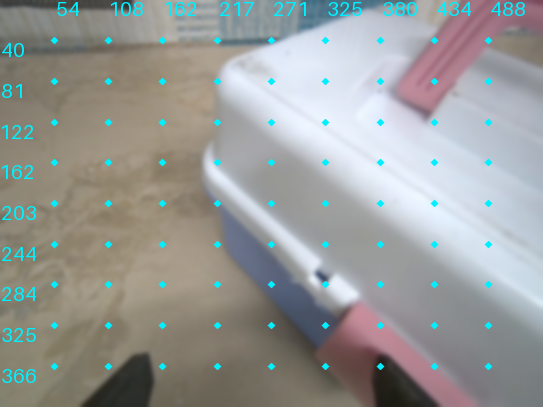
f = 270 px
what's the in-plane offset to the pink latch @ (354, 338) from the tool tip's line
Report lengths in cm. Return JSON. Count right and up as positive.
{"right_cm": 3.4, "up_cm": 0.6}

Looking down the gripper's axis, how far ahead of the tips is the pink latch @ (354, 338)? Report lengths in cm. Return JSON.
{"result_cm": 0.8}

